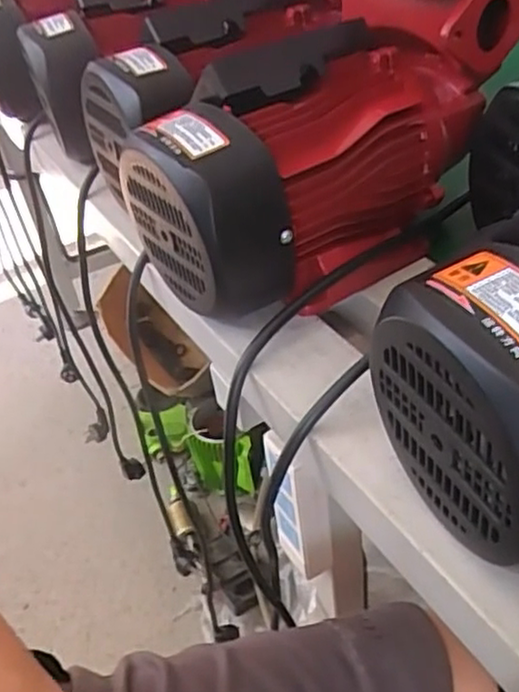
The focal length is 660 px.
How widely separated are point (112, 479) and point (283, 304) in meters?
0.94

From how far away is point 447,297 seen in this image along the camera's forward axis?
0.24 meters

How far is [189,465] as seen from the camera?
1250 mm

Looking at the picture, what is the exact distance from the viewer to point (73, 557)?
119.7 cm

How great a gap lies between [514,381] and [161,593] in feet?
3.31

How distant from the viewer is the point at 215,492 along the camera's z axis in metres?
1.23

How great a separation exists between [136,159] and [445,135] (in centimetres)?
22.2

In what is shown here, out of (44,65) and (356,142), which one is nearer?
(356,142)

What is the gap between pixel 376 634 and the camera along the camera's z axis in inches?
19.21

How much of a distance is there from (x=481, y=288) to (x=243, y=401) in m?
0.23

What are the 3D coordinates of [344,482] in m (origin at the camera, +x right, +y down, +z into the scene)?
(0.045, 0.072, 0.342)

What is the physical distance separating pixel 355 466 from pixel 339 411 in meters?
0.04

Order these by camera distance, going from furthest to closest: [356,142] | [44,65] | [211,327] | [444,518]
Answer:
[44,65] > [211,327] > [356,142] > [444,518]

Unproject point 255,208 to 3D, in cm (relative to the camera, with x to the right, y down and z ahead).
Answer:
(-0.2, -7.5, 36.5)

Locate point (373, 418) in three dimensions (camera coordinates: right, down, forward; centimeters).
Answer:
(6.3, 4.0, 36.0)

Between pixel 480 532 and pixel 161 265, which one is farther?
pixel 161 265

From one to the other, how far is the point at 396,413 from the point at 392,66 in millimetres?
252

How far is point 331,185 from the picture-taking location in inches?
15.58

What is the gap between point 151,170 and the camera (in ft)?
1.24

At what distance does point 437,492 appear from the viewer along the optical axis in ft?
0.93

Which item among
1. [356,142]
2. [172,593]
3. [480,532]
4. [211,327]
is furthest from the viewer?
[172,593]

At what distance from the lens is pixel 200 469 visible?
123.3cm

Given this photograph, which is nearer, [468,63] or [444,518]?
[444,518]
